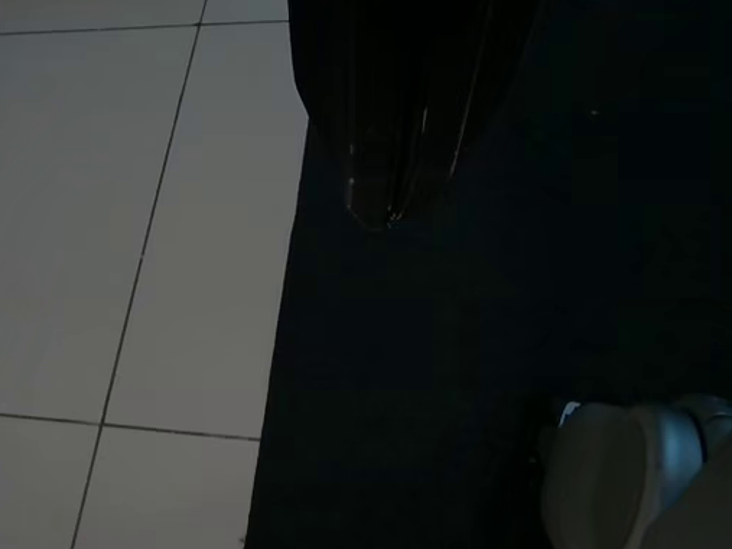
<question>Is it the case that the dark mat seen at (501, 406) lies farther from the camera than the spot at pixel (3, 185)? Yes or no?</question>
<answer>No.</answer>
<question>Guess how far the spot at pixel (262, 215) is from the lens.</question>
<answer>About 0.741 m.</answer>
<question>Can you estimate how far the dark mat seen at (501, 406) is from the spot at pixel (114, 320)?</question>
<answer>About 0.481 m.</answer>
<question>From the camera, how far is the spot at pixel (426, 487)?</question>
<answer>About 0.578 m.</answer>
